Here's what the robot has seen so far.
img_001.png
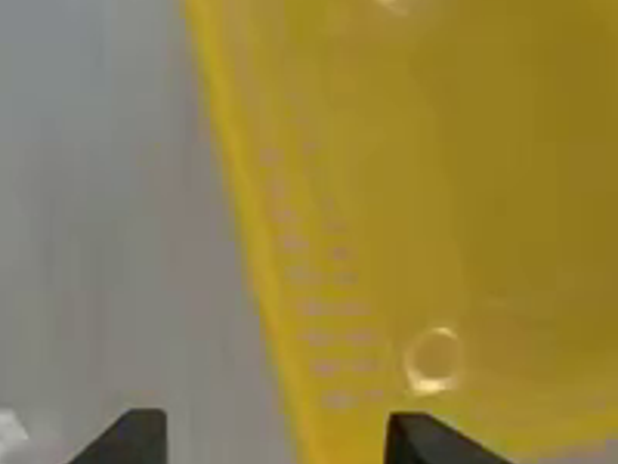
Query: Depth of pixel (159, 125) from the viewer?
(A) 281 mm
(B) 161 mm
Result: (A)
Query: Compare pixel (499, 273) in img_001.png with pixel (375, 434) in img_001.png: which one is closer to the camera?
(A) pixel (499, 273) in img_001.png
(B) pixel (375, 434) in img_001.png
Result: (B)
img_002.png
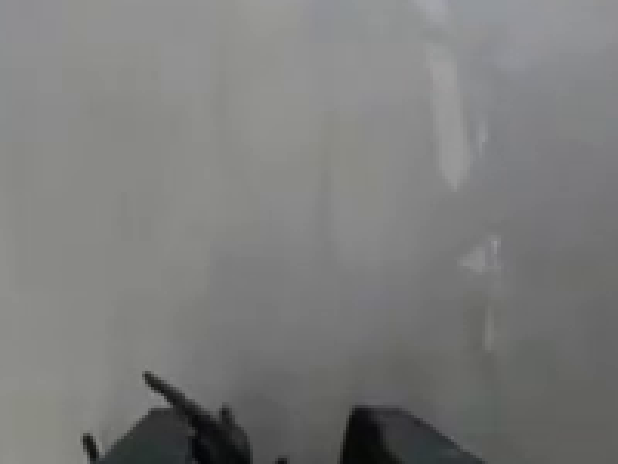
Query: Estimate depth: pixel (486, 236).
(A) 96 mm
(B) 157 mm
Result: (A)
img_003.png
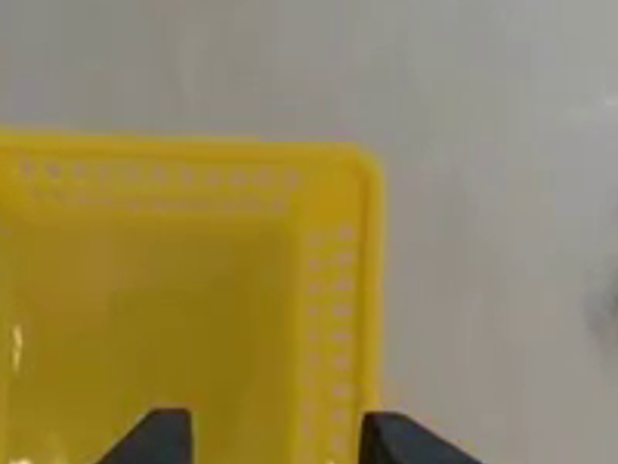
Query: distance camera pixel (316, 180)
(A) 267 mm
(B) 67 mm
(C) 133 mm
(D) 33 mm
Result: (A)
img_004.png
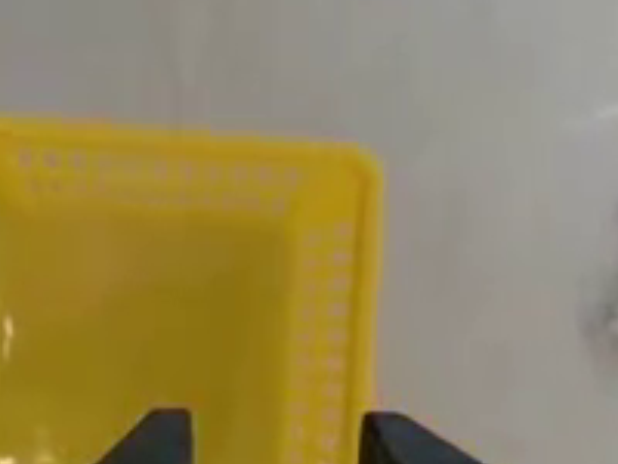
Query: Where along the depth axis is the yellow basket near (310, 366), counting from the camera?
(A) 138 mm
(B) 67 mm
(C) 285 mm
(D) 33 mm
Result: (C)
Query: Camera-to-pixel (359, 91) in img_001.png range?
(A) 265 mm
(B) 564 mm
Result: (A)
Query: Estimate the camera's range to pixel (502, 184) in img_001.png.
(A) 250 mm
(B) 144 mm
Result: (A)
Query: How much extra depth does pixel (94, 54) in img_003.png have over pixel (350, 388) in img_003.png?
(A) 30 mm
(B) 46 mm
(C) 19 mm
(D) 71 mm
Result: (B)
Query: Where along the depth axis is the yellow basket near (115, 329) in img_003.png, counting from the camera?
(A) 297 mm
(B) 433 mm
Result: (A)
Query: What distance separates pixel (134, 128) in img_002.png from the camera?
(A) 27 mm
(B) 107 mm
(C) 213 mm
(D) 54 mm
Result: (B)
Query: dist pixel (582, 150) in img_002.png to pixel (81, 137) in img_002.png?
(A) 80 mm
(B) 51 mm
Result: (B)
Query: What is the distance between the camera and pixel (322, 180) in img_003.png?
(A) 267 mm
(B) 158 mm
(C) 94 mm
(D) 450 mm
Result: (A)
